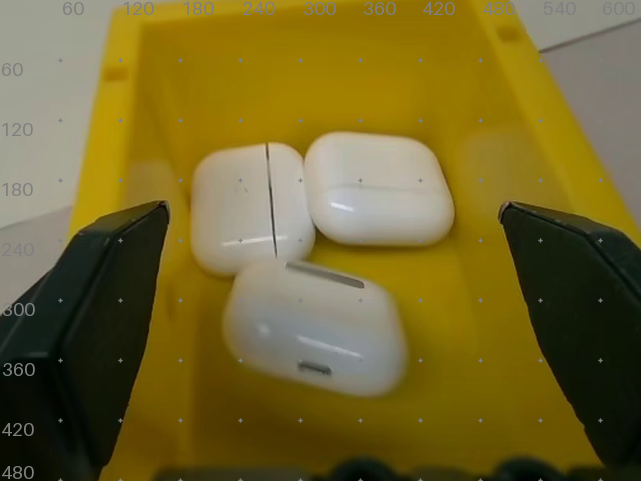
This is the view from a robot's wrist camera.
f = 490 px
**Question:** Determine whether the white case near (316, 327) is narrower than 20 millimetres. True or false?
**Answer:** False

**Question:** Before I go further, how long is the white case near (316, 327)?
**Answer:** Roughly 53 millimetres

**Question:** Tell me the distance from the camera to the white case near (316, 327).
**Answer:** Roughly 135 millimetres

